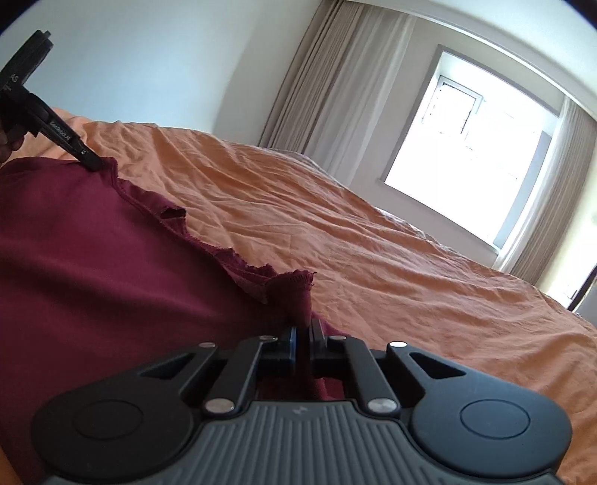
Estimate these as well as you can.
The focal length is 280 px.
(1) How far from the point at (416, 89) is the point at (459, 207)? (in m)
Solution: 1.34
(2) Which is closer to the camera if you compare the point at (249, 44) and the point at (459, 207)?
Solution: point at (249, 44)
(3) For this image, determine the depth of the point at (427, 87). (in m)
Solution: 2.08
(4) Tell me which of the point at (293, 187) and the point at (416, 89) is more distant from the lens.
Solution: point at (416, 89)
